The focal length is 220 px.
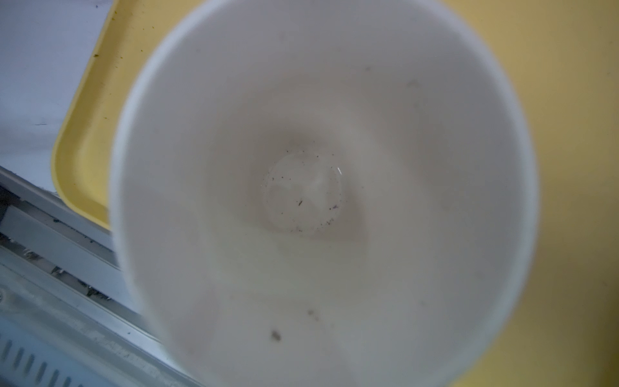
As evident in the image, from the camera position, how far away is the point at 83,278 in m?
0.164

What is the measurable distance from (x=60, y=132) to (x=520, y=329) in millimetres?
326

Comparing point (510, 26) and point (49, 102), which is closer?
point (510, 26)

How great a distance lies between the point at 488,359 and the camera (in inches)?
5.46

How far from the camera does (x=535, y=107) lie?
0.454 ft

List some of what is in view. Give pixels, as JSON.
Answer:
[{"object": "pale green cup", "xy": [318, 201]}]

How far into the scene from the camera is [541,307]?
0.137 metres

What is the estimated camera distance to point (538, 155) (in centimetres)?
13.8

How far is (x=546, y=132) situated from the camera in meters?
0.138

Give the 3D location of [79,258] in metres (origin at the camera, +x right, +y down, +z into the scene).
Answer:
(-0.169, 0.055, 0.164)

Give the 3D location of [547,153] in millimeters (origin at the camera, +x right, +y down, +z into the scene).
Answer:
(157, -17, 138)

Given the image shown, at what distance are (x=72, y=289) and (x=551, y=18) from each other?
1.238 feet

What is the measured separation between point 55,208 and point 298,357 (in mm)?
214

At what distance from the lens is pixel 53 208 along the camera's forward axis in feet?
0.542

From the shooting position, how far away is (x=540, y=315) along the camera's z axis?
13.7cm

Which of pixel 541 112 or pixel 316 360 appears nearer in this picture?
pixel 316 360

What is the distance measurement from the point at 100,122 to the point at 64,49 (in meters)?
0.063

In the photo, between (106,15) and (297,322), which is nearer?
(297,322)
